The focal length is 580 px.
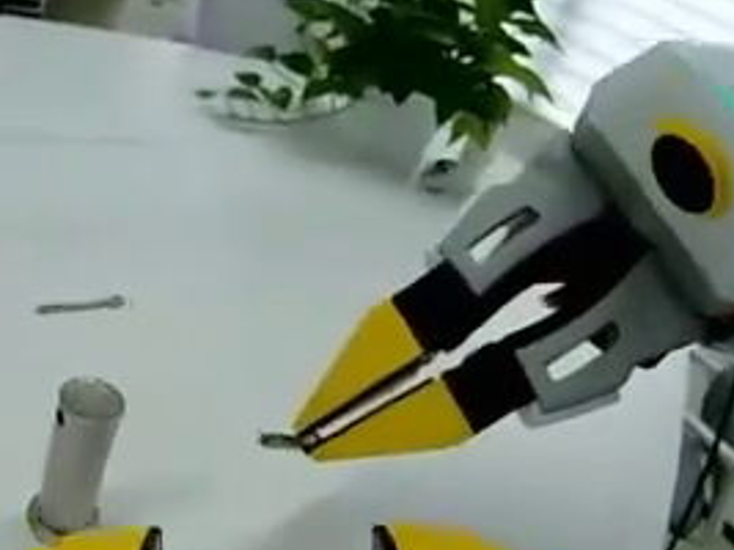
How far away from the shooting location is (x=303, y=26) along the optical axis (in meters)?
0.743

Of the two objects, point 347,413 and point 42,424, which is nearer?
point 347,413

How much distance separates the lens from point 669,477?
427 mm

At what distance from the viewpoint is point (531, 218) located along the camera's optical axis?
18.4cm

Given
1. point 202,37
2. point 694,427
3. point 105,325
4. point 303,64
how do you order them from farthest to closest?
point 202,37
point 694,427
point 303,64
point 105,325

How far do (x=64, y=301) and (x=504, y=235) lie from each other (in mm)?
225

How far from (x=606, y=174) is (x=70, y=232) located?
0.311 meters

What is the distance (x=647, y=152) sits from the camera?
0.144 meters

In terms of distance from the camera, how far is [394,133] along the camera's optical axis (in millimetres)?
899

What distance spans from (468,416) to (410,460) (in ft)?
0.477

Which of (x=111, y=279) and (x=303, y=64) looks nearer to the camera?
(x=111, y=279)

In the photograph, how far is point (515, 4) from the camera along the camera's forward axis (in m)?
0.771

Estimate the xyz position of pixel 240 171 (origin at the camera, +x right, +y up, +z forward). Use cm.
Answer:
(-12.7, 10.6, 57.9)

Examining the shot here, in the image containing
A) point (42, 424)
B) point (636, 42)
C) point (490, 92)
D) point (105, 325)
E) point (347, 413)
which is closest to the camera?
point (347, 413)

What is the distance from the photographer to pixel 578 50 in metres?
2.293

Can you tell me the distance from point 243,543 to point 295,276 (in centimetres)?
24.7

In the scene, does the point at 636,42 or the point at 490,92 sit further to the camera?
the point at 636,42

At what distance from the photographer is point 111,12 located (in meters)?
2.731

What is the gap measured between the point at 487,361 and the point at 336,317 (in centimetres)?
23.7

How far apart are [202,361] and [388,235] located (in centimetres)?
34.3

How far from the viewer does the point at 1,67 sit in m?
0.568

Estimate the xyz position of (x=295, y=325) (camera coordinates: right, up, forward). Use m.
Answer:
(-0.045, -0.032, 0.368)

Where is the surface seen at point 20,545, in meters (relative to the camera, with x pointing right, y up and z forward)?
(-0.112, -0.093, 0.155)
